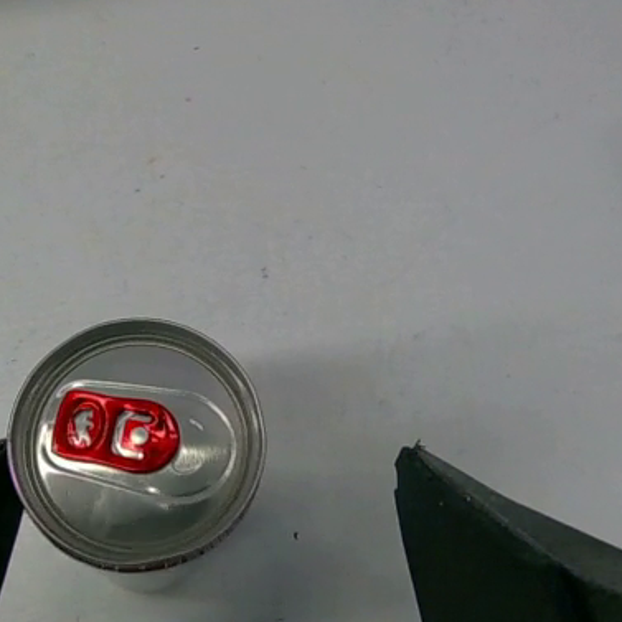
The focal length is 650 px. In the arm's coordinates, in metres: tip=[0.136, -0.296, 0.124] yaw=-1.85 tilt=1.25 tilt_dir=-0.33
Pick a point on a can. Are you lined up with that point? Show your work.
Can: at (136, 439)
Where the gripper would land if lowered vertically: (209, 458)
Gap right in the picture ≈ -0.016 m
Gap up in the picture ≈ -0.002 m
Picture right, in the arm's axes = (cos(yaw), sin(yaw)) = (cos(-1.85), sin(-1.85)) = (-0.276, -0.961)
Picture up, in the arm's axes = (-sin(yaw), cos(yaw)) = (0.961, -0.276)
Move = gap right · picture right + gap up · picture up = -0.016 · (-0.276, -0.961) + (-0.002) · (0.961, -0.276) = (0.002, 0.016) m
New position = tip + move = (0.136, -0.296) + (0.002, 0.016) = (0.138, -0.280) m
Length of the move = √(0.002² + 0.016²) = 0.016 m
Lined up (within 0.02 m)? 0.016 < 0.02, so yes
